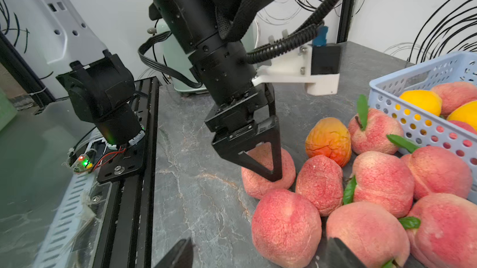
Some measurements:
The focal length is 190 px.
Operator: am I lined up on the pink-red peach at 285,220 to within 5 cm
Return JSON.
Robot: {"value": false}
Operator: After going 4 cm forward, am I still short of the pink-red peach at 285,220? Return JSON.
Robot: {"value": true}
